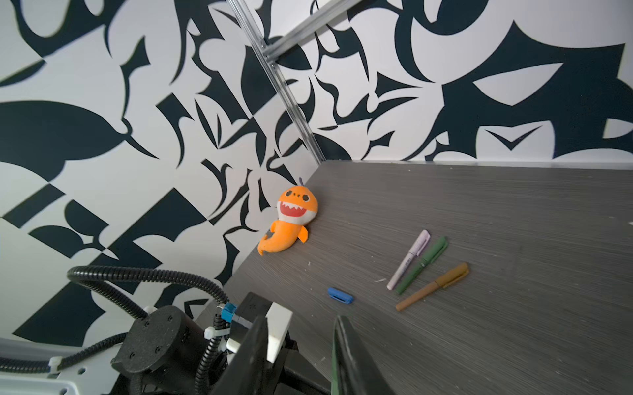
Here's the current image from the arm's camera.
Input: If this photo were mirrored horizontally, on which side of the brown pen at pixel (458,273) would the gripper appear, right or left?
(a) right (b) left
Output: a
Input: Sweeping left in the camera image, does the gripper travel toward or away from the brown pen at pixel (458,273)?
(a) away from (b) toward
Output: a
Input: Judged from the camera's view, is the sentence 'the green pen at pixel (436,250) is not on the gripper's left' true or false?
(a) false (b) true
Output: b
Input: In the picture, is moving to the green pen at pixel (436,250) from the centre a move towards or away from the left edge?
(a) towards (b) away from
Output: b
